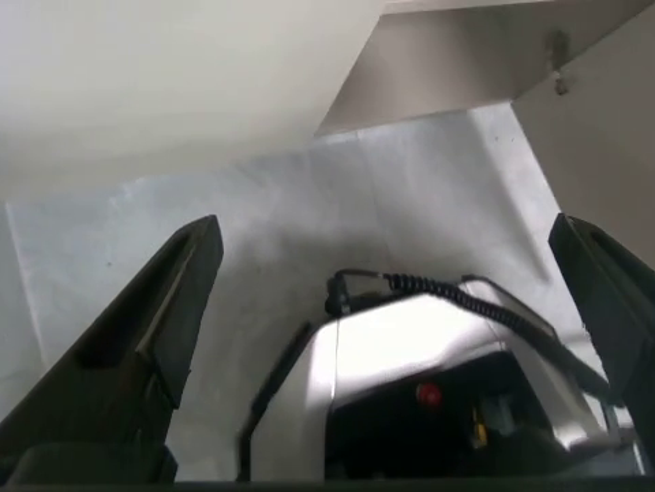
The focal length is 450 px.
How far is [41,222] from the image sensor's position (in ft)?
2.224

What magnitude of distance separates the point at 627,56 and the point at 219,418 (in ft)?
2.596

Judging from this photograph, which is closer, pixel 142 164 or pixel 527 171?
pixel 142 164

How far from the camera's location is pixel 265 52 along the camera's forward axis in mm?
367

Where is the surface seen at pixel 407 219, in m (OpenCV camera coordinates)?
(0.147, -0.049, 0.821)

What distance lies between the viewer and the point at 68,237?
685 mm

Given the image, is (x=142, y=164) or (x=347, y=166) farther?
(x=347, y=166)

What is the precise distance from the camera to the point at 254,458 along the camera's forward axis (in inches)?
20.29

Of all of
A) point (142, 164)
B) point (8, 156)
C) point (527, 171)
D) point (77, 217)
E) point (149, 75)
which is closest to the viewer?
point (149, 75)

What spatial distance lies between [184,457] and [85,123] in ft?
1.727

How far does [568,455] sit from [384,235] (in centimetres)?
46.8

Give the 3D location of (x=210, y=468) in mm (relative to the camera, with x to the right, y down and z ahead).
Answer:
(-184, 351, 712)

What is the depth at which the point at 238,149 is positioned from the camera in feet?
1.974

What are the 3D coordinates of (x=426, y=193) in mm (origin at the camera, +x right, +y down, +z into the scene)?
(186, -99, 836)

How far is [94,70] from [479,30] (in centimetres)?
64.3

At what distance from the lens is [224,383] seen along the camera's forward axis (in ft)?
2.384

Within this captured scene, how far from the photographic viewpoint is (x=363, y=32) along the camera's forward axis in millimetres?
380

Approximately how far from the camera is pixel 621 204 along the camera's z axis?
66.1cm

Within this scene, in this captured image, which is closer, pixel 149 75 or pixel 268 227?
pixel 149 75

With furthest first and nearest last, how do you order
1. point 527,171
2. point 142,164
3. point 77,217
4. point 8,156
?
point 527,171 → point 77,217 → point 142,164 → point 8,156

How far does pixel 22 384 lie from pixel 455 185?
0.750m

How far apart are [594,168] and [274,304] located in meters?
0.558

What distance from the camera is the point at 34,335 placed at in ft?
2.167
